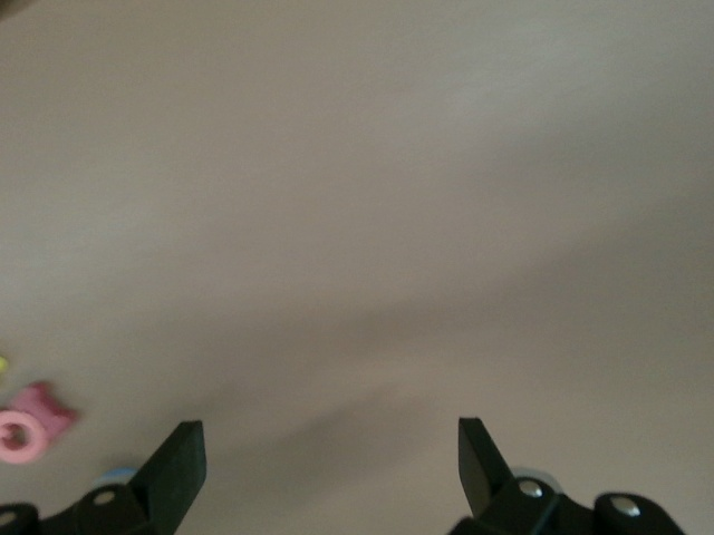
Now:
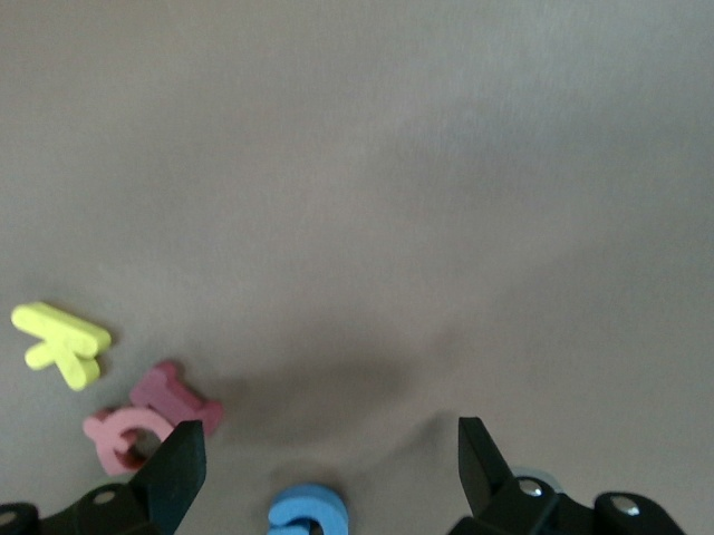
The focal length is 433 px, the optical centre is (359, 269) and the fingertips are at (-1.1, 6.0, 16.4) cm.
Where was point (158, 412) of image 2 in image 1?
[33, 415]
